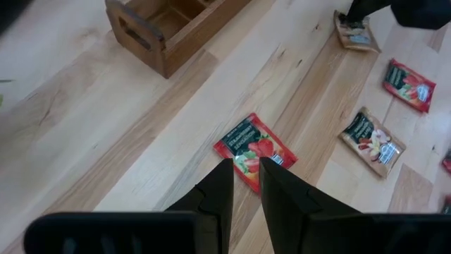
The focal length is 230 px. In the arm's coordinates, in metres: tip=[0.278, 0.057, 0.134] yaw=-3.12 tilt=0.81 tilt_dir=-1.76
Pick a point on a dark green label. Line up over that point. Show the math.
Dark green label: at (359, 130)
Spot straight below the gripper: (208, 203)
Offset right in the picture ≈ 0.188 m
Offset up in the picture ≈ 0.091 m
Picture right, in the arm's axes = (cos(yaw), sin(yaw)) = (cos(-3.12), sin(-3.12)) = (-1.000, -0.022)
Picture up, in the arm's axes = (-sin(yaw), cos(yaw)) = (0.022, -1.000)
Move = offset right × picture right + offset up × picture up = 0.188 × (-1.000, -0.022) + 0.091 × (0.022, -1.000) = (-0.186, -0.095) m
Target = tip + move = (0.278, 0.057) + (-0.186, -0.095) = (0.092, -0.038) m
Distance to move = √((-0.186)² + (-0.095)²) = 0.209 m
Lined up already (within 0.02 m)? 0.209 ≥ 0.02, so no
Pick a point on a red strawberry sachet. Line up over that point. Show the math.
Red strawberry sachet: at (406, 84)
Spot straight below the gripper: (208, 203)
Offset right in the picture ≈ 0.282 m
Offset up in the picture ≈ 0.170 m
Picture right, in the arm's axes = (cos(yaw), sin(yaw)) = (cos(-3.12), sin(-3.12)) = (-1.000, -0.022)
Picture up, in the arm's axes = (-sin(yaw), cos(yaw)) = (0.022, -1.000)
Move = offset right × picture right + offset up × picture up = 0.282 × (-1.000, -0.022) + 0.170 × (0.022, -1.000) = (-0.278, -0.176) m
Target = tip + move = (0.278, 0.057) + (-0.278, -0.176) = (0.000, -0.119) m
Distance to move = √((-0.278)² + (-0.176)²) = 0.329 m
Lined up already (within 0.02 m)? 0.329 ≥ 0.02, so no
